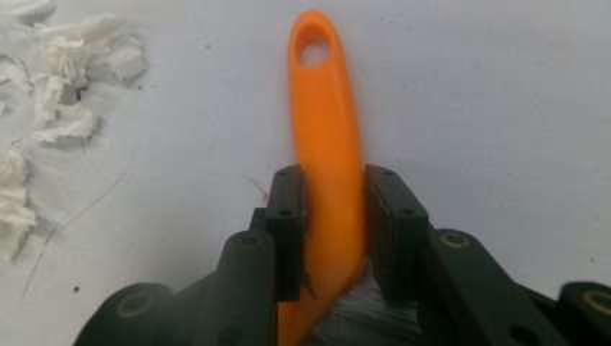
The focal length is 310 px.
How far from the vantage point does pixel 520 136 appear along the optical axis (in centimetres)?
12.1

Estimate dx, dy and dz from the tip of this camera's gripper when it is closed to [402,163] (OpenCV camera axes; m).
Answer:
(0.029, -0.010, 0.009)

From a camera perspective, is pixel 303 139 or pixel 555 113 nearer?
pixel 303 139

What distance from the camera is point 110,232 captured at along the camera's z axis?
0.122m

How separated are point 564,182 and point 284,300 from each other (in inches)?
4.34

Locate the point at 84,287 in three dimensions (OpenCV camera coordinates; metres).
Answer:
(-0.082, 0.043, 0.116)

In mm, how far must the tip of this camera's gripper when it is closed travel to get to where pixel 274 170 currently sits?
25

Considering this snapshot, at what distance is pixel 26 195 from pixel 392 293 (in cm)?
14.6

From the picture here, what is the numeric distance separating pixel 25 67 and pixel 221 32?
3.75 inches

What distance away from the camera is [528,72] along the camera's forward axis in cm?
12.9

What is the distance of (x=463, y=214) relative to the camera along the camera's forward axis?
0.372 ft

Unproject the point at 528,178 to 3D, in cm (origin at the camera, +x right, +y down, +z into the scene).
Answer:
(8.3, 0.2, 11.5)

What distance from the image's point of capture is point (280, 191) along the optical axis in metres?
0.082

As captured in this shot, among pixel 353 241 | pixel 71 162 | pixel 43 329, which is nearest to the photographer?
pixel 353 241

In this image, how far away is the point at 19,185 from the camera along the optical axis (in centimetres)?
12.8

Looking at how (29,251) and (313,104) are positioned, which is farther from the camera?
(29,251)

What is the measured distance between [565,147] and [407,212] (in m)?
0.090

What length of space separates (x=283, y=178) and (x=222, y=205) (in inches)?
1.70

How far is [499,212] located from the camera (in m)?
0.112

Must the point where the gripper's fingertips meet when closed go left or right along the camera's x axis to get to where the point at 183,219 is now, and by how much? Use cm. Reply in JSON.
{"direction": "left", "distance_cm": 5.6}

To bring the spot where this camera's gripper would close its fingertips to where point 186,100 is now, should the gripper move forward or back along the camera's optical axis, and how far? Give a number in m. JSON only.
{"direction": "forward", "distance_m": 0.026}

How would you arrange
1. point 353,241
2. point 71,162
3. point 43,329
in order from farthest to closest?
point 71,162
point 43,329
point 353,241

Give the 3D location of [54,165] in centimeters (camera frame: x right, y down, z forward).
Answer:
(-10.7, -0.3, 13.3)

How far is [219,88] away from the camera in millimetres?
139

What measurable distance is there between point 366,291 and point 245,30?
0.415ft

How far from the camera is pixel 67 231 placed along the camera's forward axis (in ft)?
0.404

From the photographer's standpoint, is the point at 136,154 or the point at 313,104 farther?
the point at 136,154
